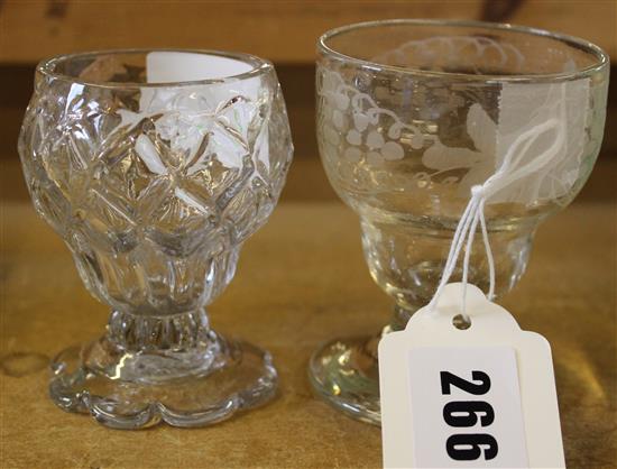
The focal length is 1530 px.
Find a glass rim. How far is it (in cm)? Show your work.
Location: (470, 76)
Edges: (318, 40), (609, 61)
Size in pixels = √((609 − 318)² + (61 − 40)²) = 292 px
Actual size ≈ 8.4 cm
Distance from the camera = focal length × actual size / size in pixels = 1530 × 8.4 / 292 = 44.0 cm
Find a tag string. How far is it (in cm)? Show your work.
Location: (493, 186)
Edges: (430, 312), (562, 90)
Size in pixels = √((562 − 430)² + (312 − 90)²) = 258 px
Actual size ≈ 7.1 cm
Distance from the camera = focal length × actual size / size in pixels = 1530 × 7.1 / 258 = 42.1 cm
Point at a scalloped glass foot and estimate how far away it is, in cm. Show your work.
Location: (157, 392)
Edges: (49, 387), (276, 380)
Size in pixels = √((276 − 49)² + (387 − 380)²) = 227 px
Actual size ≈ 6.8 cm
Distance from the camera = focal length × actual size / size in pixels = 1530 × 6.8 / 227 = 45.8 cm
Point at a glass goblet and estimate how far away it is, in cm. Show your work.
Location: (440, 152)
Edges: (319, 394), (517, 27)
Size in pixels = √((517 − 319)² + (394 − 27)²) = 417 px
Actual size ≈ 11.9 cm
Distance from the camera = focal length × actual size / size in pixels = 1530 × 11.9 / 417 = 43.7 cm
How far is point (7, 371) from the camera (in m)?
0.475
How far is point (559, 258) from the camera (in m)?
0.595
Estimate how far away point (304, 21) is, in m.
0.545
